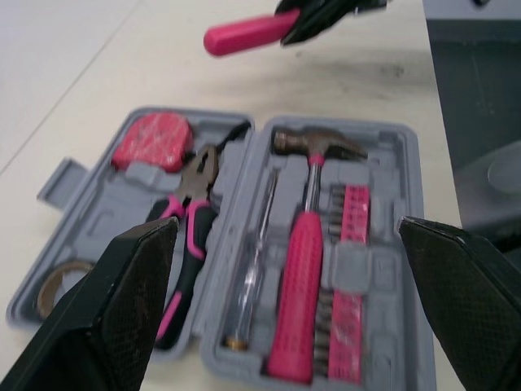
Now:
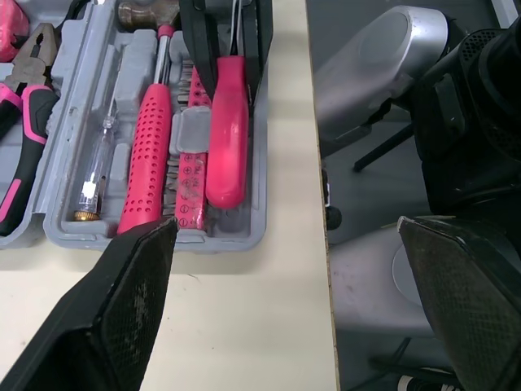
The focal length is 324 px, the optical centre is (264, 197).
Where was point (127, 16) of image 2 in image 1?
[282, 144]
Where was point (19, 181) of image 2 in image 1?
[180, 293]
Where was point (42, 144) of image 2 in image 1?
[202, 260]
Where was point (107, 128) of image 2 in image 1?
[259, 251]
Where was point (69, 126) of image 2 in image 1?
[228, 246]
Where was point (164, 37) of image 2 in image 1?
[315, 165]
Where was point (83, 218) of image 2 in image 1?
[235, 346]
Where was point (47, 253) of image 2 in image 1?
[192, 372]
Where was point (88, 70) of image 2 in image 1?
[246, 192]
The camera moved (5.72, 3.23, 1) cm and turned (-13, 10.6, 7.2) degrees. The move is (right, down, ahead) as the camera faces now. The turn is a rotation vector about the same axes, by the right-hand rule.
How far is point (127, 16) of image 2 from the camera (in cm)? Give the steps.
Same point in image 1: (282, 144)
Lens distortion: small
With the camera's turn undone = (282, 144) rotated by (13, -10.6, -7.2) degrees = (209, 65)
Disparity in x = 209 - 127 = 82 px
Pixels from centre = 209 - 264 = -55 px
Depth = (focal length * move right - pixels from centre * move ahead) / disparity = (324 * 5.72 - (-55) * 1) / 82 = (1853.28 - (-55)) / 82 = 1908.28 / 82 = 23.3 cm
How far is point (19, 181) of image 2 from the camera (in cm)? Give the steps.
Same point in image 1: (180, 293)
Lens distortion: too large to triangulate
Depth ~ 17.7 cm
